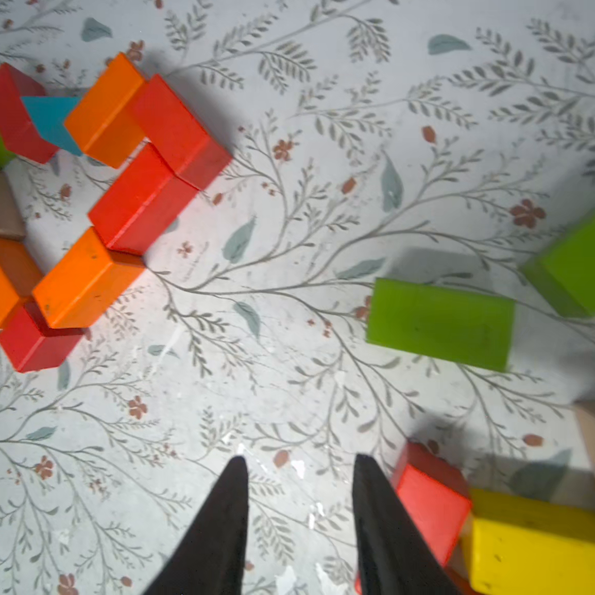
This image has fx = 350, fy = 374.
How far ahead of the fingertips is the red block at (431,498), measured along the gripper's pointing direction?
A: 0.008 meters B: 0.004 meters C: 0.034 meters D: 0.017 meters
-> C
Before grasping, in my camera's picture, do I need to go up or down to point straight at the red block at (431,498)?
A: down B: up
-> A
